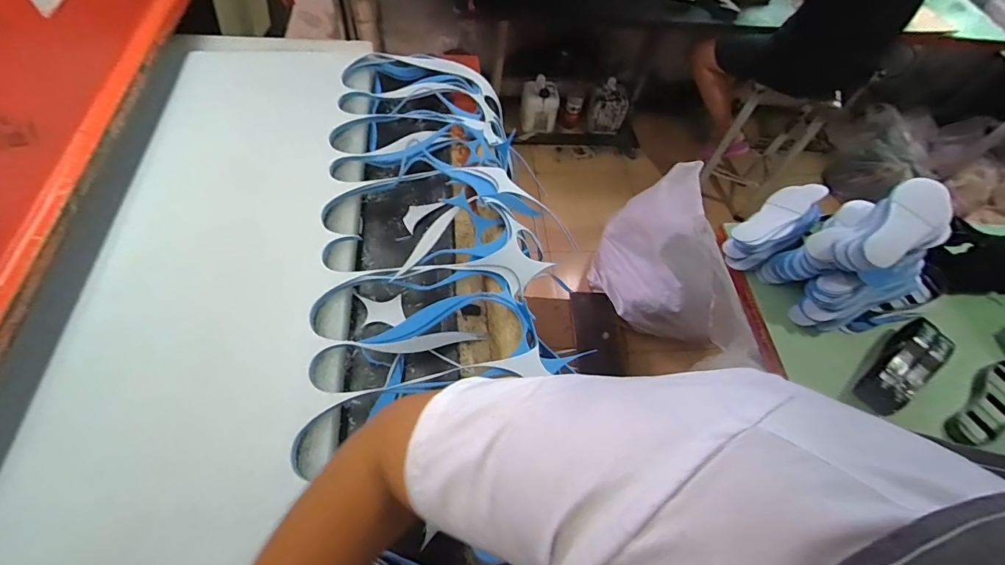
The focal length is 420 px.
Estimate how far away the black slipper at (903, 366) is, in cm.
91.0
